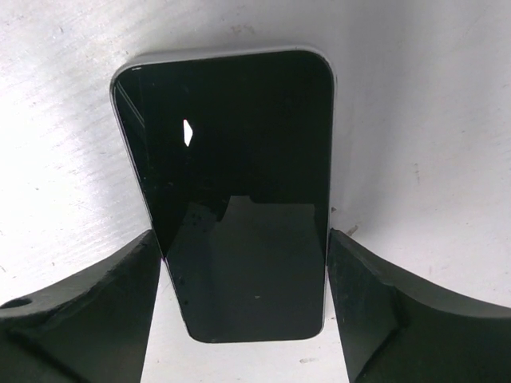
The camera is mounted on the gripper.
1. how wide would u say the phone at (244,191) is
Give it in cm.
About 6.7 cm across.
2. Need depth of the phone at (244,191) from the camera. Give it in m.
Estimated at 0.124 m.
